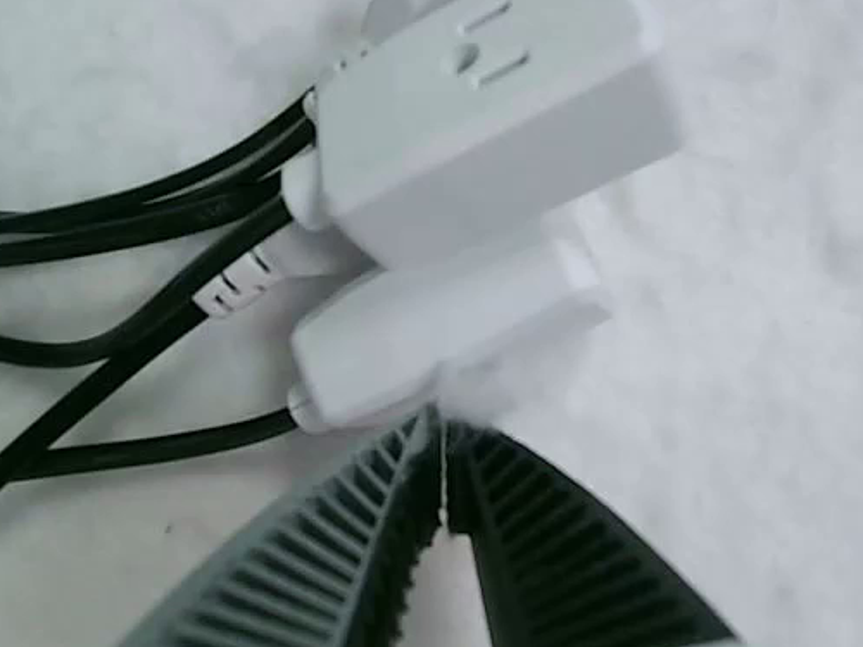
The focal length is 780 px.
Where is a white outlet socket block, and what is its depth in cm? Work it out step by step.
Pixel: (522, 95)
Edge pixels: (321, 194), (659, 25)
Size in pixels = sqrt((659 - 321)^2 + (194 - 25)^2) = 378 px
True size ≈ 4.8 cm
Depth = focal length * true size / size in pixels = 780 * 4.8 / 378 = 9.9 cm
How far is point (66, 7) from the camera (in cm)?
17.1
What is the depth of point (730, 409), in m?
0.135
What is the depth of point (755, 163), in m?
0.142
